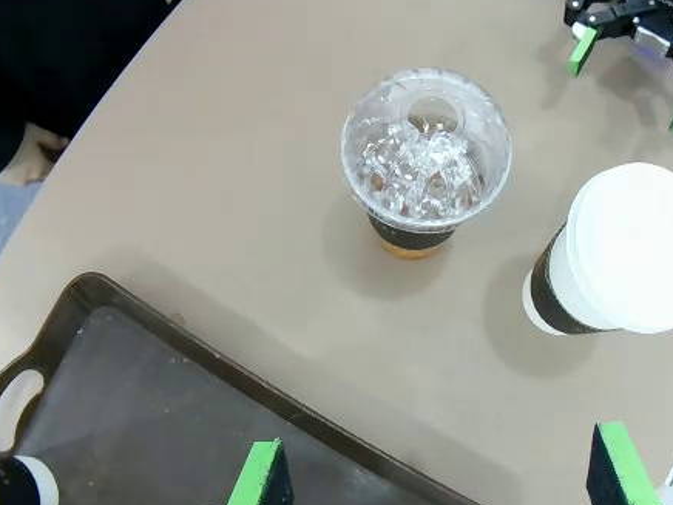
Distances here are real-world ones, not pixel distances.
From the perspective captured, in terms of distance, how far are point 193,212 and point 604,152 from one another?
35.2cm

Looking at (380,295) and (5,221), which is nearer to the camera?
(380,295)

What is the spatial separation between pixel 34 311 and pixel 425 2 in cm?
45.1

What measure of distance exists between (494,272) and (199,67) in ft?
1.037

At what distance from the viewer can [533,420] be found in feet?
1.285

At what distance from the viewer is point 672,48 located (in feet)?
1.219

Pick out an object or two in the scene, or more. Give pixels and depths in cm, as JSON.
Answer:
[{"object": "dome cup", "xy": [426, 164], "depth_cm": 26.7}]

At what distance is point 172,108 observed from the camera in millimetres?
476

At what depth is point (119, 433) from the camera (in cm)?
40.9

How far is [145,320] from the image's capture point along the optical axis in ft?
1.375

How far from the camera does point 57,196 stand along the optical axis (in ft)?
1.524

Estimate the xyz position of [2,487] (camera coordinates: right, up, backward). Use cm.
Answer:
(-23.2, -15.9, -31.3)

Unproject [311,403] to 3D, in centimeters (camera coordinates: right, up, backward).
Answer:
(-1.9, -11.3, -40.7)

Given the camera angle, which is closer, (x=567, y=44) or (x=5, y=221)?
(x=567, y=44)

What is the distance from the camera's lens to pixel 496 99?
456mm

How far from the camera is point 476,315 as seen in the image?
1.360 feet

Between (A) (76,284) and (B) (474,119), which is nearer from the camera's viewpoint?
(B) (474,119)

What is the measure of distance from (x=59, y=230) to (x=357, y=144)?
1.026 ft
